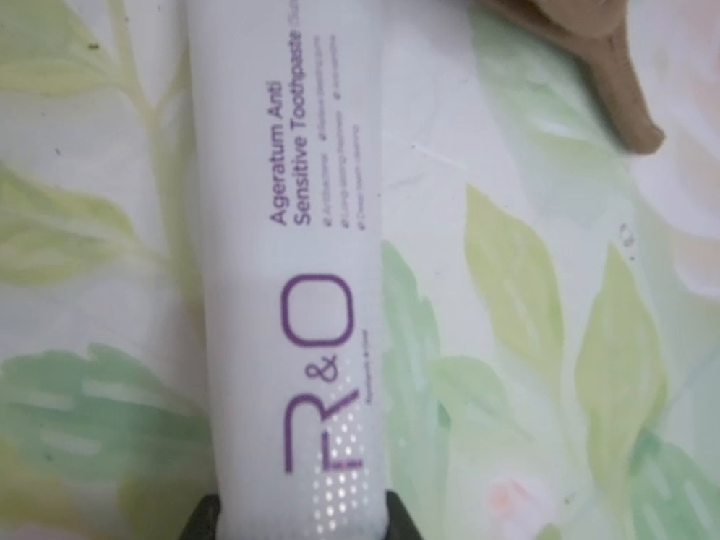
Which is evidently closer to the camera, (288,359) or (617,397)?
(288,359)

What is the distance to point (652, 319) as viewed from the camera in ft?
0.432

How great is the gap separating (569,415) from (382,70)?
88mm

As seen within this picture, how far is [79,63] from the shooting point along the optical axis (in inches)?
3.64

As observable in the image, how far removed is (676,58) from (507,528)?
12.3 cm

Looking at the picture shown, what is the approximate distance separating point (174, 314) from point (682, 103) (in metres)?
0.141

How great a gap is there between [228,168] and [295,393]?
41 mm

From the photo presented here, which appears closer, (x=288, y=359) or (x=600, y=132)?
(x=288, y=359)

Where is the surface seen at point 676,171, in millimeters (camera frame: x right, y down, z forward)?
(83, -25, 138)

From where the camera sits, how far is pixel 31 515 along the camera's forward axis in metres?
0.085

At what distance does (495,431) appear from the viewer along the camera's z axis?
11.6 cm

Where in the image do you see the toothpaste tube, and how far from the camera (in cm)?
(286, 168), 9.0 cm

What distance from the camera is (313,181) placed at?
9.1 centimetres

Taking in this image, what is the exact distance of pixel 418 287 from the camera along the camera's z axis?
11.2cm

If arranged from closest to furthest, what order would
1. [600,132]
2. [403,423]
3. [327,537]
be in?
[327,537], [403,423], [600,132]

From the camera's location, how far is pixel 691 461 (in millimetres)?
132

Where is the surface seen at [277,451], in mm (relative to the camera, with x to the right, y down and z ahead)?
(-14, 28, 82)

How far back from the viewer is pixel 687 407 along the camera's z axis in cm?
13.3
